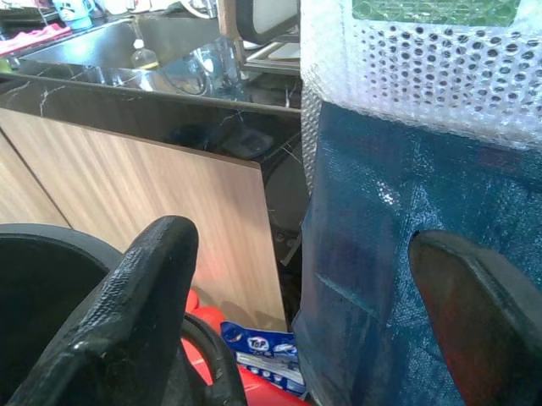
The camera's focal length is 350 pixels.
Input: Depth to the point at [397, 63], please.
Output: 8.0 inches
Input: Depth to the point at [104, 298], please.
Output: 2.4 inches
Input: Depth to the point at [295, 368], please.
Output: 29.5 inches
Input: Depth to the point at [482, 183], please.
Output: 8.8 inches
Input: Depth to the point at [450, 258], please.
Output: 3.1 inches
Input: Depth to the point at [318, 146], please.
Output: 12.8 inches
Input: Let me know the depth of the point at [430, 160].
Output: 9.4 inches
